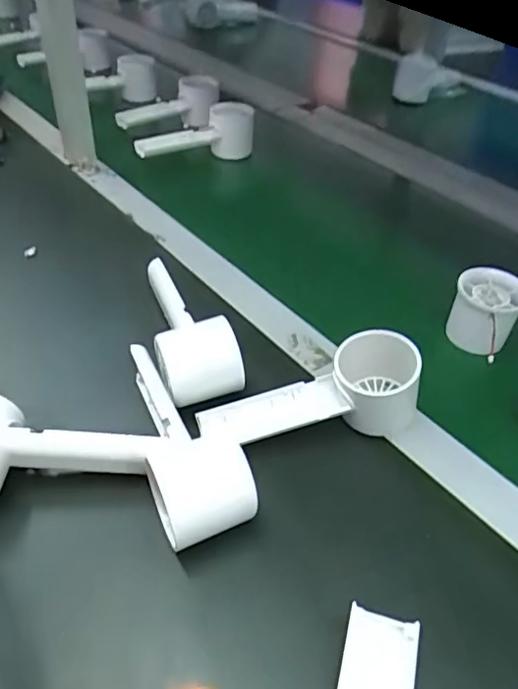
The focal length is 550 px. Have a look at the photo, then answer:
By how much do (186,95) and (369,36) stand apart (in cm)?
54.3

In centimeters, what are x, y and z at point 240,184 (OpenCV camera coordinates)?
(-2.6, -22.5, 77.5)

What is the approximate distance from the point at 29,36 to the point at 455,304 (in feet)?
2.764

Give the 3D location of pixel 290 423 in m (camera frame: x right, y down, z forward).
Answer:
(0.021, 0.054, 0.375)

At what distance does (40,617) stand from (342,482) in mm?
212

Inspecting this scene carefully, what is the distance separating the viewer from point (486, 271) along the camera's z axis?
45.8 centimetres

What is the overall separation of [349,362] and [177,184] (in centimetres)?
44.9

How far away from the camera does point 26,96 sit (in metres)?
0.801

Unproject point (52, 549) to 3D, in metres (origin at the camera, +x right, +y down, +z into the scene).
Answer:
(-0.134, 0.133, 0.357)

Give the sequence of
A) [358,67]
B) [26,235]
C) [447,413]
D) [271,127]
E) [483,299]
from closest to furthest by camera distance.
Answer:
[483,299] < [447,413] < [26,235] < [271,127] < [358,67]

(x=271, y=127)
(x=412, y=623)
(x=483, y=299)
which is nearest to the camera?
(x=412, y=623)

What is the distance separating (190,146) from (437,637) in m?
0.592

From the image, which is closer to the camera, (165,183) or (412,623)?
(412,623)

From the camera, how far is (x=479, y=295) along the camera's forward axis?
0.451m

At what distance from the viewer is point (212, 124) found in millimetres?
689

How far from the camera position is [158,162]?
2.276 feet

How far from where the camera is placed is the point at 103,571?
0.360 m

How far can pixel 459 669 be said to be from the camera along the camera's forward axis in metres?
0.286

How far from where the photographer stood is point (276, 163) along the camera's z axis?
2.457 feet

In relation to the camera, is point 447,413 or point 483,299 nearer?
point 483,299

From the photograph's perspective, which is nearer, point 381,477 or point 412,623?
point 412,623

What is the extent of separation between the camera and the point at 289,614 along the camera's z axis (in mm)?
311

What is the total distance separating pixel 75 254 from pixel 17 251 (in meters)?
0.055
